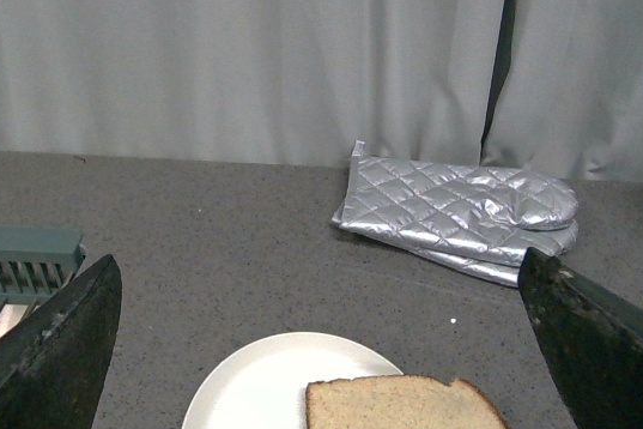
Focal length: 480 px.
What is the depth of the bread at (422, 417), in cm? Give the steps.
Actual span ≈ 13.4 cm
Edge pixels: (307, 417), (499, 417)
Apparent span = 499 − 307 = 192 px
Depth = focal length × actual span ÷ apparent span = 480 × 13.4 ÷ 192 = 33.5 cm
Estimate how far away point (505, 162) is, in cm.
63.0
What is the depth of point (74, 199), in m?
0.58
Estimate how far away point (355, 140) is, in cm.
63.1
